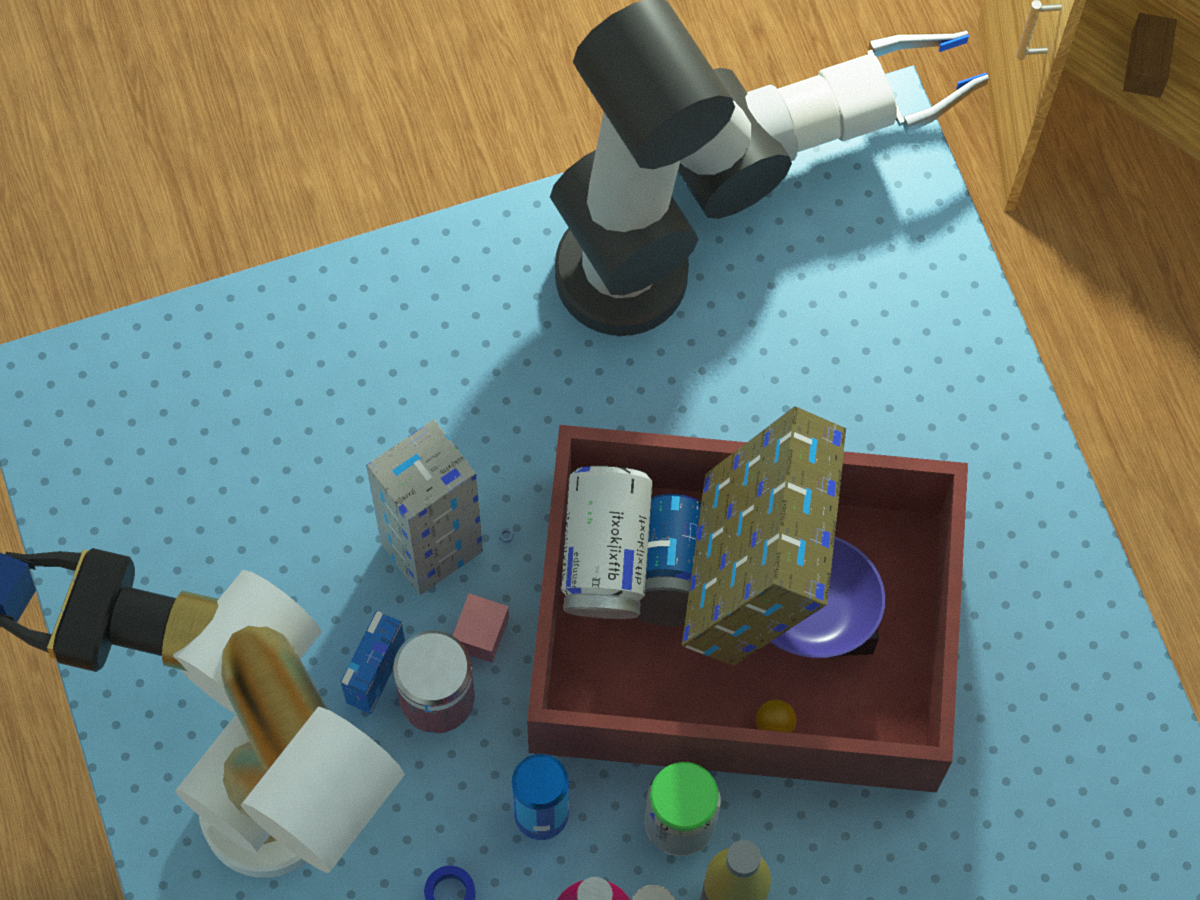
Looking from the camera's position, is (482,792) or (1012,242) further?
(1012,242)

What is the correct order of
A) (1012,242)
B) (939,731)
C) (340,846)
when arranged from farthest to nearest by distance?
(1012,242) → (939,731) → (340,846)

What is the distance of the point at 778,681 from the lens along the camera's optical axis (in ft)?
9.128

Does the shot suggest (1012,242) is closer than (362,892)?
No

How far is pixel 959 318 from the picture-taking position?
9.601 ft

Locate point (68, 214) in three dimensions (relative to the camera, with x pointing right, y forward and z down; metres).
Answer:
(-0.692, 3.665, -0.306)

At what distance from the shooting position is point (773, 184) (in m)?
2.918

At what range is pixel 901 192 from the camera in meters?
2.977

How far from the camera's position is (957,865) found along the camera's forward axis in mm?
2722

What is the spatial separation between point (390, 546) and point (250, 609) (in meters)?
0.243

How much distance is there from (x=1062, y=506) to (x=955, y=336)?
0.695 feet

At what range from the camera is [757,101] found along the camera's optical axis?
2.879 metres

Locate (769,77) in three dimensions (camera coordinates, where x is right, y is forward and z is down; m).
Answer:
(0.226, 3.748, -0.496)

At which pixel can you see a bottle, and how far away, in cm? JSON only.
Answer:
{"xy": [737, 874], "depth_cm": 249.2}

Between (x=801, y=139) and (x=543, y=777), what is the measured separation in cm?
73.0

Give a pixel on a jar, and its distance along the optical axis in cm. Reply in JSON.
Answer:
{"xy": [606, 542], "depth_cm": 265.5}

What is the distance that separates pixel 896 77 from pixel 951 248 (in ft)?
0.682

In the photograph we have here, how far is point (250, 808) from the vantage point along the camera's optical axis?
2.356m

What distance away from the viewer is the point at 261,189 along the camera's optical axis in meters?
3.681
